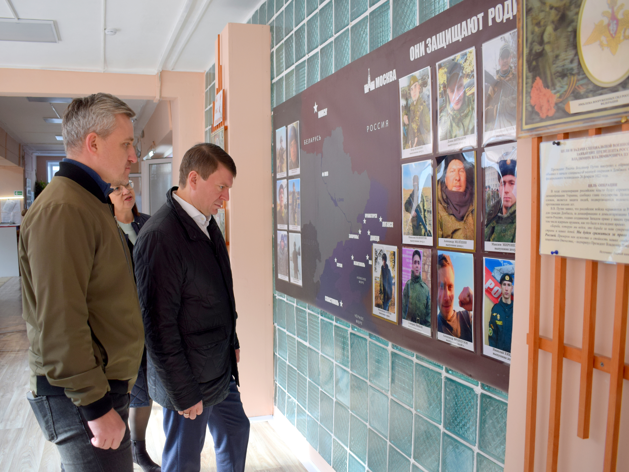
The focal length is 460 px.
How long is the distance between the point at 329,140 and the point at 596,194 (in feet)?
5.20

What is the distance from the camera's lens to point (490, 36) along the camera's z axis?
4.61 feet

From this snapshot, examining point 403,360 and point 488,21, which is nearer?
point 488,21

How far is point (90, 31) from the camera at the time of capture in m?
4.24

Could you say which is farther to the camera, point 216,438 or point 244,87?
point 244,87

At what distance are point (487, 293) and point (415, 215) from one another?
1.45 ft

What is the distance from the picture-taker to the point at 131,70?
5.43m

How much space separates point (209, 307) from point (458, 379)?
3.26 feet

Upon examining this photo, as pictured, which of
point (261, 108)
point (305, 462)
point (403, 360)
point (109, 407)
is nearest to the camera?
point (109, 407)

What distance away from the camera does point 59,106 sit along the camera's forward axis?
775cm

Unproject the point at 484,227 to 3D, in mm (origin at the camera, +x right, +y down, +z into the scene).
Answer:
(530, -28, 1442)

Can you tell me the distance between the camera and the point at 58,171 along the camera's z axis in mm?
1440

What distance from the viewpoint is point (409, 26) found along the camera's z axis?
1.84 m

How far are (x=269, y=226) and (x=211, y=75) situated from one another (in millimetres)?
2614

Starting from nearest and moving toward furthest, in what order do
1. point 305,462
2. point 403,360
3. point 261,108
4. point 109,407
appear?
point 109,407 → point 403,360 → point 305,462 → point 261,108

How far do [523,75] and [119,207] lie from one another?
7.90 feet

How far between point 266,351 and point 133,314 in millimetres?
2180

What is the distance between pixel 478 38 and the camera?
4.77ft

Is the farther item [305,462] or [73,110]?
[305,462]

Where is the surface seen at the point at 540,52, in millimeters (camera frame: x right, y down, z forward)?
(552, -447, 1131)

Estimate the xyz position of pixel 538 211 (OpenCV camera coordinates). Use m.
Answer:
(0.55, -0.06, 1.15)

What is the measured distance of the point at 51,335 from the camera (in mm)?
1239

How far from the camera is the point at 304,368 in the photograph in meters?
2.97
